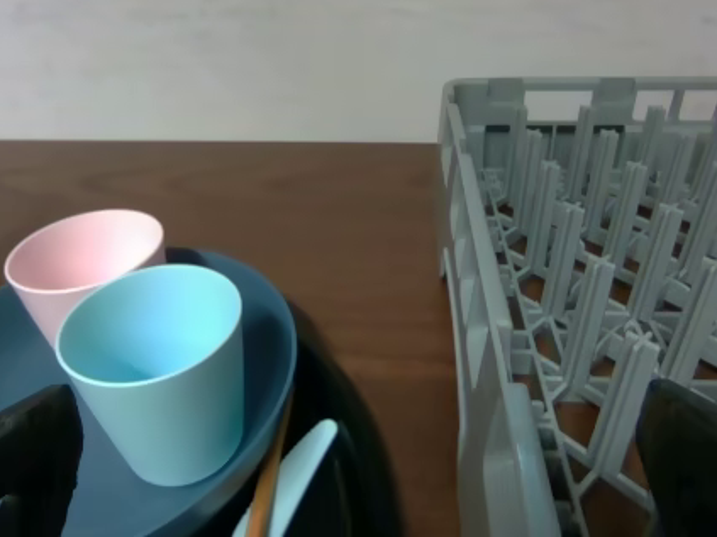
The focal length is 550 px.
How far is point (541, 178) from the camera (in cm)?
38.7
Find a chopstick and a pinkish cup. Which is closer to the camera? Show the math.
Chopstick: at (268, 478), depth ~ 23.6 cm
Pinkish cup: at (90, 248), depth ~ 30.8 cm
Compare the depths: 23.6 < 30.8
Answer: chopstick
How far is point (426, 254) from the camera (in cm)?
42.7
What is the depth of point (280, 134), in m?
0.610
